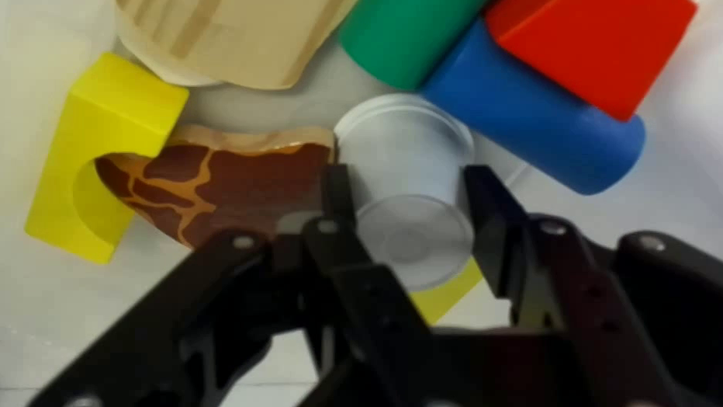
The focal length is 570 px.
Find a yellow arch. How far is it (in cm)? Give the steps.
Position in the image: (86, 166)
Opposite edges: (56, 246), (140, 68)
Size in the image = √((140 − 56)² + (246 − 68)²) = 197 px
True size ≈ 6.5 cm
Distance = focal length × true size / size in the image = 570 × 6.5 / 197 = 18.8 cm
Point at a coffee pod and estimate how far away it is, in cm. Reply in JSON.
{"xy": [409, 236], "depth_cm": 15.4}
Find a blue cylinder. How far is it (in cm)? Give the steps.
Position in the image: (536, 103)
Opposite edges: (446, 56), (631, 169)
Size in the image = √((631 − 446)² + (169 − 56)²) = 217 px
True size ≈ 6.2 cm
Distance = focal length × true size / size in the image = 570 × 6.2 / 217 = 16.3 cm
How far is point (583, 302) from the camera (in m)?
0.094
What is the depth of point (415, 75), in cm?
15.8
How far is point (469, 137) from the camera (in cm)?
18.1
